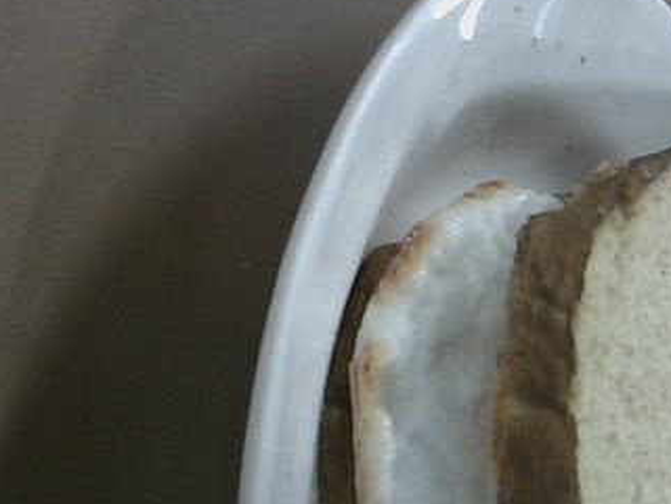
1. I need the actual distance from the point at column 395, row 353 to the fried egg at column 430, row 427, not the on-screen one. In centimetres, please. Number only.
1.3
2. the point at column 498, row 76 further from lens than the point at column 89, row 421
Yes.
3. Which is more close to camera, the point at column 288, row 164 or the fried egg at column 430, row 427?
fried egg at column 430, row 427
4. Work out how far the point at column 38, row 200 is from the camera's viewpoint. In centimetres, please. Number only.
14.9
